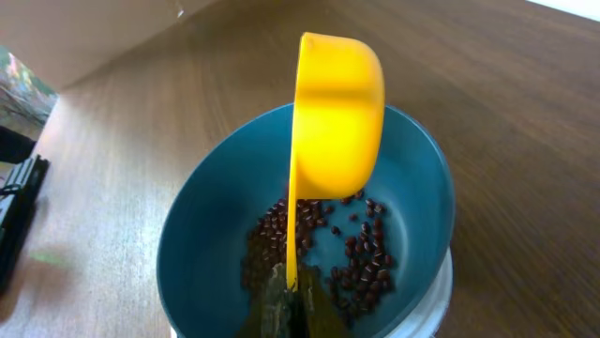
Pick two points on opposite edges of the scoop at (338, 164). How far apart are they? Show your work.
Actual size ≈ 2.8 cm
Opposite edges: (291, 161), (373, 167)
Size in the image = √((373 - 291)² + (167 - 161)²) = 82 px
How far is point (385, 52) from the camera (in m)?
0.402
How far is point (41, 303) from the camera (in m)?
0.339
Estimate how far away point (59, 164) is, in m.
0.542
